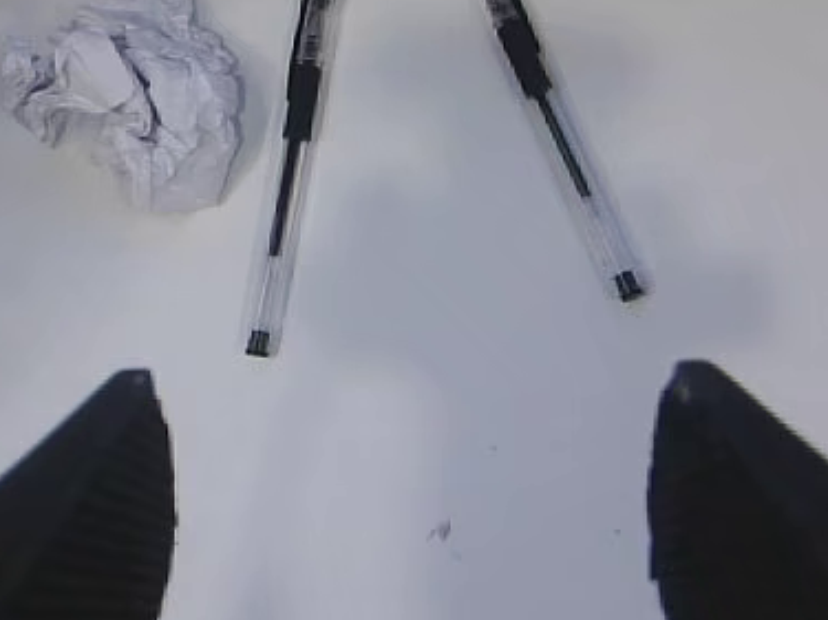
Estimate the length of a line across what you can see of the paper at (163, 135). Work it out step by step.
Real size: about 9.2 cm
Endpoints: (77, 12), (212, 203)
Size in pixels = sqrt((212 - 77)^2 + (203 - 12)^2) = 234 px
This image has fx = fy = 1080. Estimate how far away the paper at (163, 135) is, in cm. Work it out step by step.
Distance from the camera = focal length * real size / size in pixels = 1080 * 9.2 / 234 = 42.5 cm
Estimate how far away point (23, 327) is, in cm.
41.8
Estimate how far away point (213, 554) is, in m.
0.38
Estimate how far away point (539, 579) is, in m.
0.35
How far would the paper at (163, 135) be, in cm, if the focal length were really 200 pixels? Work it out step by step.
Distance from the camera = focal length * real size / size in pixels = 200 * 9.2 / 234 = 7.9 cm
